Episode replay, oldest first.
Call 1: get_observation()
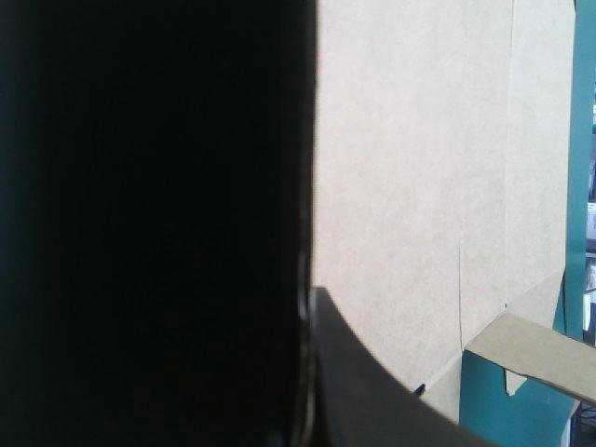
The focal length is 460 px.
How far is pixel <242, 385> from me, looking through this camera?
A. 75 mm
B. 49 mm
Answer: A
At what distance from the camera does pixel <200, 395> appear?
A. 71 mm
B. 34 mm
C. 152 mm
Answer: A
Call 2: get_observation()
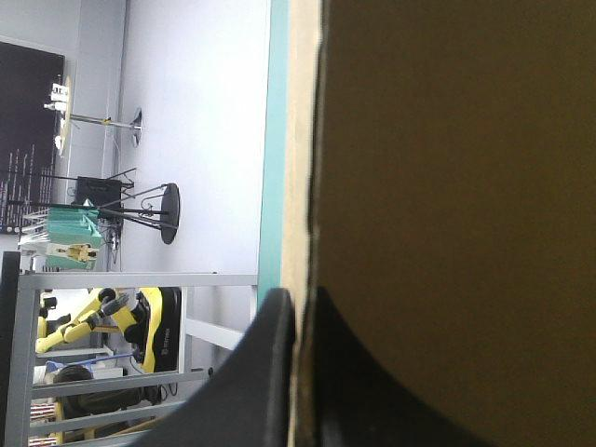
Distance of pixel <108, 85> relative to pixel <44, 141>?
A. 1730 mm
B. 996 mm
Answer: B
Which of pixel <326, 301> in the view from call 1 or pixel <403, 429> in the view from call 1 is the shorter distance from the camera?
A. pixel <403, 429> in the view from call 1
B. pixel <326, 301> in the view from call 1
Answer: A
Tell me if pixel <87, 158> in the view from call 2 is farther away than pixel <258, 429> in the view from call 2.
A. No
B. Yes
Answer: B
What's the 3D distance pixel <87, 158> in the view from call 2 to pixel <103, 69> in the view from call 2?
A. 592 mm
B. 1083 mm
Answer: B
